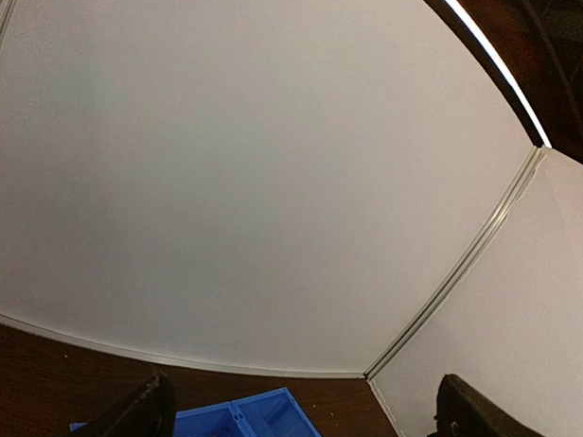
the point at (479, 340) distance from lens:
0.751 m
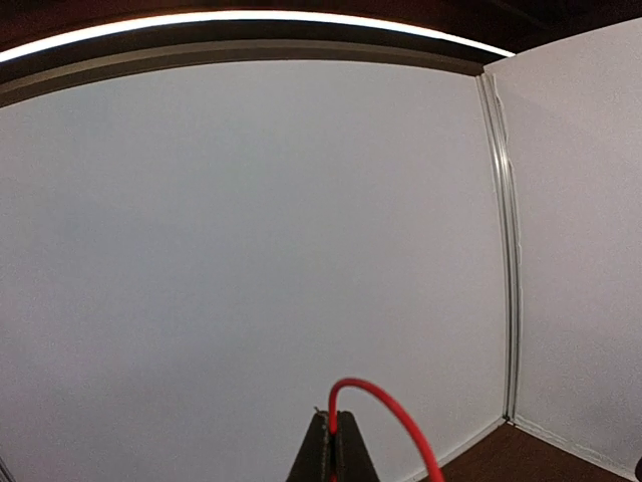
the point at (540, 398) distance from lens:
0.739 m
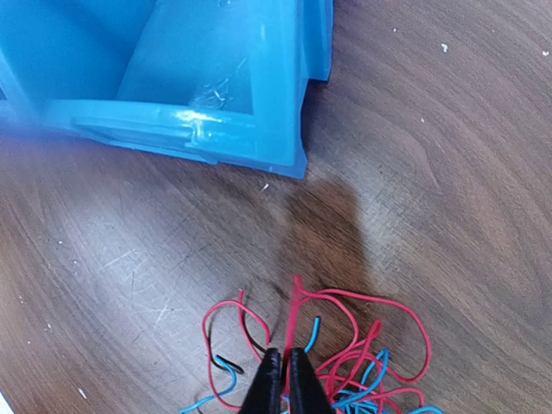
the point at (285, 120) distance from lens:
0.080 m
